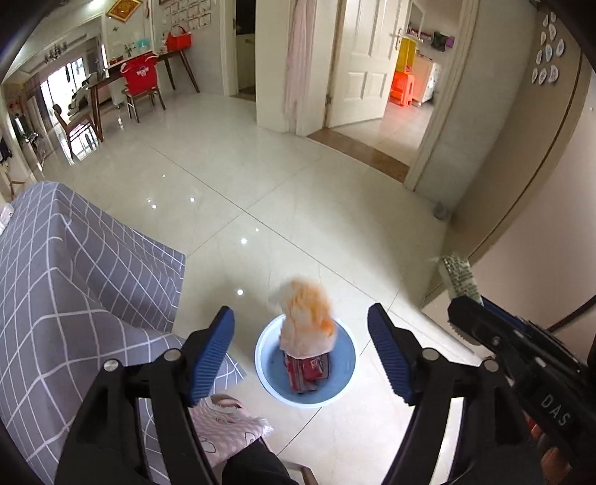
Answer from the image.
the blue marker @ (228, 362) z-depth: not in this picture
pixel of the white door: (363, 63)
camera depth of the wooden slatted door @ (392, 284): no wooden slatted door in view
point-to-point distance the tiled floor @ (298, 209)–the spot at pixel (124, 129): 2.35 m
